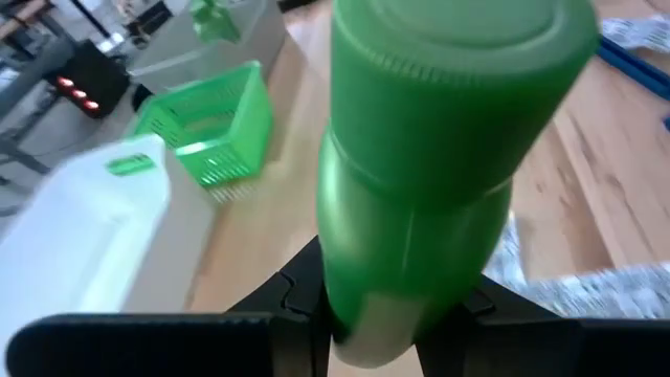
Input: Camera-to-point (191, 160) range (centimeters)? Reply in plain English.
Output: That's 29.8 cm.
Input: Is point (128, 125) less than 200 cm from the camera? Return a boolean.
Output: False
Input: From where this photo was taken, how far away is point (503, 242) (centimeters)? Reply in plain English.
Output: About 20.0 cm.
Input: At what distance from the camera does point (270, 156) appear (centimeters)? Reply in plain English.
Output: Roughly 33.8 cm from the viewpoint.
